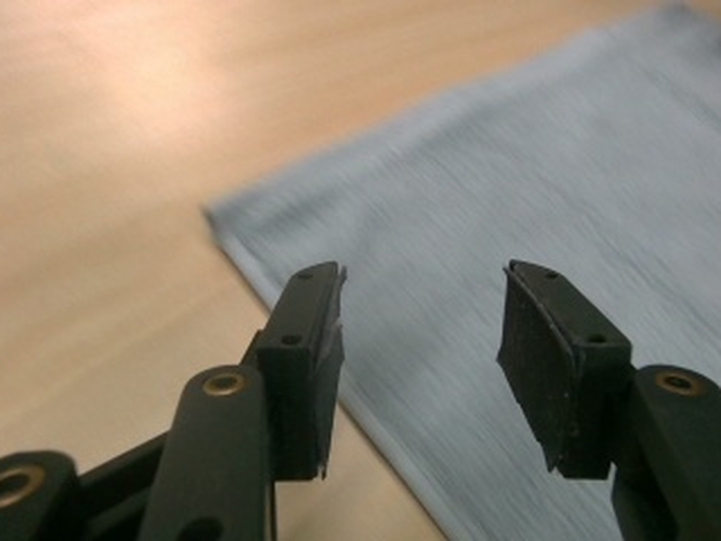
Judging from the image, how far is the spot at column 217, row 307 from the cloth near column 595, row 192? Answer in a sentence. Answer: The distance separating the spot at column 217, row 307 and the cloth near column 595, row 192 is roughly 6.1in.
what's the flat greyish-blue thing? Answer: a piece of cloth
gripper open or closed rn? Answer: The gripper is open, with a clear gap between its jaws.
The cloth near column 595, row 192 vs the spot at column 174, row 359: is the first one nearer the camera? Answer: no
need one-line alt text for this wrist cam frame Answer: A black two-jaw gripper held over a blue-grey cloth on a light wood-look surface.
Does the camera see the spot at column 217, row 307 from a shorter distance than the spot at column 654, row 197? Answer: yes
